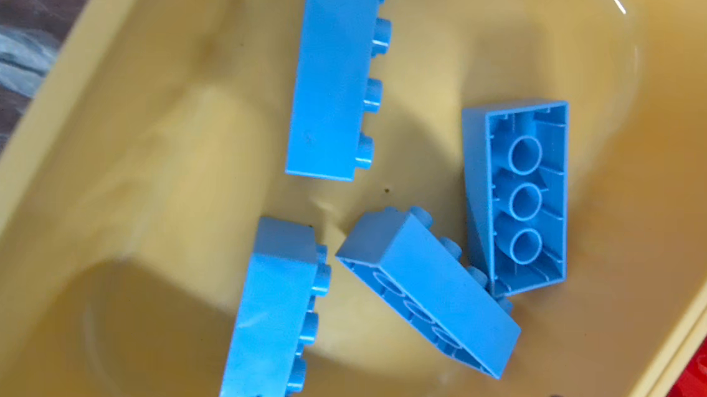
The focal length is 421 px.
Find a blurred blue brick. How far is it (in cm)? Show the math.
Pixel: (270, 325)
Opposite edges: (234, 330), (303, 346)
Size in the image = sqrt((303 - 234)**2 + (346 - 330)**2) = 71 px
True size ~ 2.1 cm
Distance = focal length * true size / size in the image = 421 * 2.1 / 71 = 12.5 cm
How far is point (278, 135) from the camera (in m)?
0.14
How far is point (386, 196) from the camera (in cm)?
15.7
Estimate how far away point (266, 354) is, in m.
0.13
